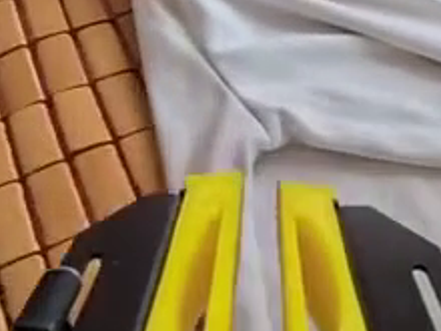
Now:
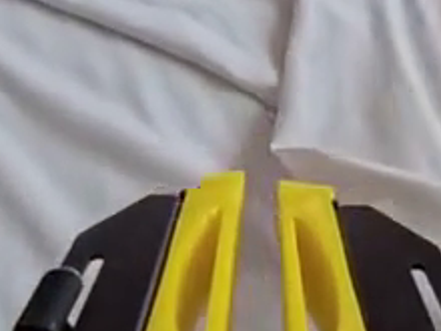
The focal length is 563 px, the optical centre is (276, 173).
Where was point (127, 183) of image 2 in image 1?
out of view
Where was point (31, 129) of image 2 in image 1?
out of view
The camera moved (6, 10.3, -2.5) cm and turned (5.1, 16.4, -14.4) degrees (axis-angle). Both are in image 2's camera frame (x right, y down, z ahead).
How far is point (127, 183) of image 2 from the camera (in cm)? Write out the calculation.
Same point in image 1: out of view, so can't triangulate
Depth ~ 23.2 cm
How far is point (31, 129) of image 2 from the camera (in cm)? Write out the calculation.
Same point in image 1: out of view, so can't triangulate
Depth ~ 22.5 cm
